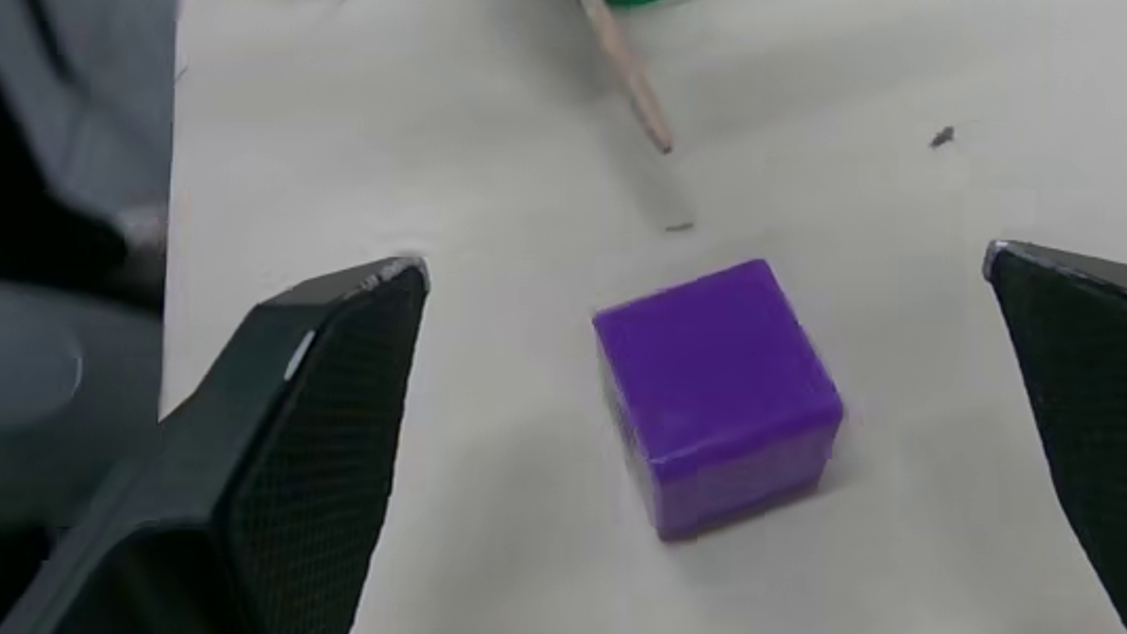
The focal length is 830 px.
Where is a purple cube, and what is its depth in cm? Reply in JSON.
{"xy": [725, 401], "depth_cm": 10.8}
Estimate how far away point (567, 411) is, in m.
0.13
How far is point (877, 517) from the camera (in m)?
0.12
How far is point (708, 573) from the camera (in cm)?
11.9
